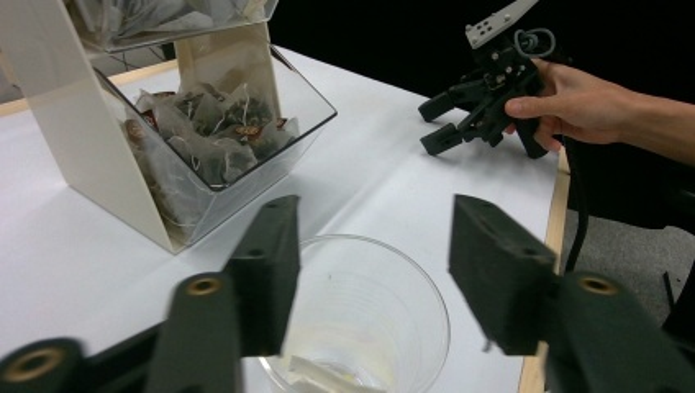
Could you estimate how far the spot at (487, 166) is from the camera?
~39.7 cm

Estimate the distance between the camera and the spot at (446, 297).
~25.1 cm

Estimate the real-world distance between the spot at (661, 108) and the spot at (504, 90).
~13.1 cm

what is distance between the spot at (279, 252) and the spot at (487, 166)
~36.6 cm

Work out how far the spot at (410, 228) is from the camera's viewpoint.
~30.1 cm

